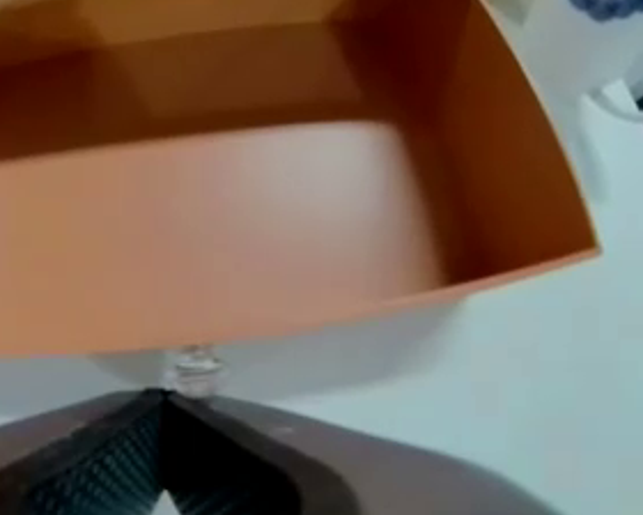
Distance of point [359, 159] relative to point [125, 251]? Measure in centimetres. 10.0 cm
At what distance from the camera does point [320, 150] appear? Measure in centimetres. 14.2 cm
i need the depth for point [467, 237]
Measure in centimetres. 15.7 cm
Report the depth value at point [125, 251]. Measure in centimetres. 11.2 cm
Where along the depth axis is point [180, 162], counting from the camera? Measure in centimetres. 12.3 cm
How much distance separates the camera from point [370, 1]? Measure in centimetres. 15.1 cm
